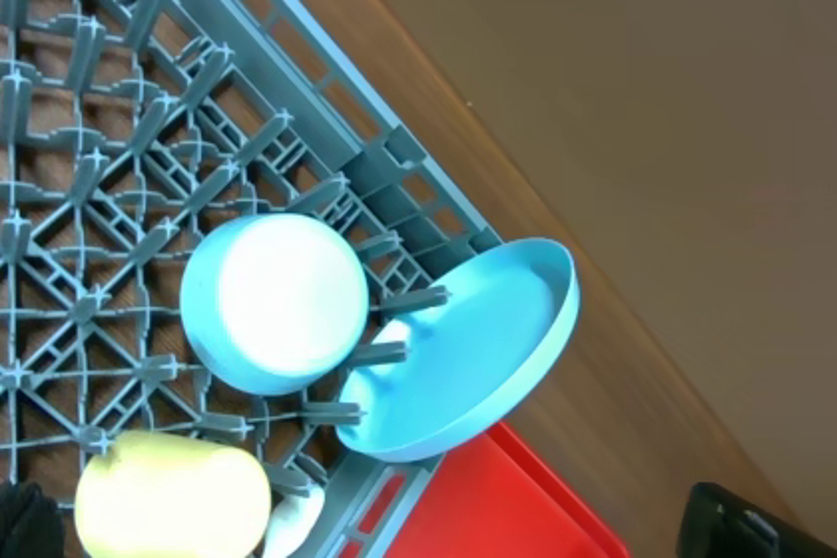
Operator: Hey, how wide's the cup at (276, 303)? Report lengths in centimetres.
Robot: 11.1 centimeters
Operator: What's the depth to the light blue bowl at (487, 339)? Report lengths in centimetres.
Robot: 40.3 centimeters
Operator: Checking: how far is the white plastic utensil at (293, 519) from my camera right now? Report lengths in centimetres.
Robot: 42.0 centimeters
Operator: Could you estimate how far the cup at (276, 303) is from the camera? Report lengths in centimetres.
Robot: 37.5 centimeters
